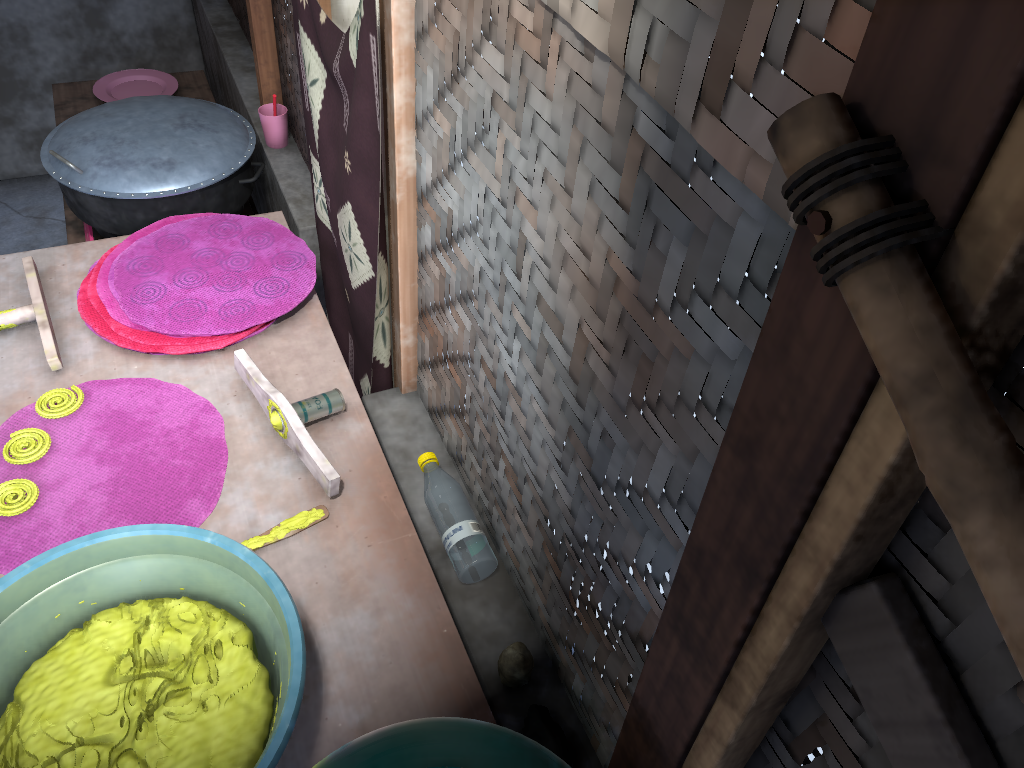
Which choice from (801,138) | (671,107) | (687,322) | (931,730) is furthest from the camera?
(687,322)

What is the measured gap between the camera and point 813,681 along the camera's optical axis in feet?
1.718

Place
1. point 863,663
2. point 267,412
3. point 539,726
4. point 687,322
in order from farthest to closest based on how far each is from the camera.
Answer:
point 267,412, point 539,726, point 687,322, point 863,663

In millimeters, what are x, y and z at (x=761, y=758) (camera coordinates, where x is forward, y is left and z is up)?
(604, -198, -298)

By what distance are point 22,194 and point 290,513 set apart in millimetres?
2501

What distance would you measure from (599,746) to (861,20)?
0.869 meters

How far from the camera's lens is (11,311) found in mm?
1341

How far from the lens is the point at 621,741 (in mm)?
740

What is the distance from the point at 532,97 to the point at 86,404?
0.956 meters

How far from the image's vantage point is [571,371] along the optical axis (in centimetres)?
76.4

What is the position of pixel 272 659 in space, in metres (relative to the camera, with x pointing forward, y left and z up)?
(0.911, 0.287, -0.330)

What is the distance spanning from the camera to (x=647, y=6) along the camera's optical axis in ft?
1.632

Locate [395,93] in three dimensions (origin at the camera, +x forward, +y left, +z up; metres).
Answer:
(0.984, 0.151, 0.377)

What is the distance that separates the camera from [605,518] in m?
0.770

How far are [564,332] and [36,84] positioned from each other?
9.447 feet

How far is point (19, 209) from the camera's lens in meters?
2.828

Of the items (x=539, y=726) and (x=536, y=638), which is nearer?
(x=539, y=726)

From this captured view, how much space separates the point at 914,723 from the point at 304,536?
2.889ft

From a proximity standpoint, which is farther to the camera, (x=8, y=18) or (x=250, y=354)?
(x=8, y=18)

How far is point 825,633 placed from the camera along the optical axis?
485mm

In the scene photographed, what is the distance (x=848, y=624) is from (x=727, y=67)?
0.332 meters

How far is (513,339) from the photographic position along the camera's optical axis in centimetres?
88.9

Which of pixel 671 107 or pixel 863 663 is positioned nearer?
pixel 863 663
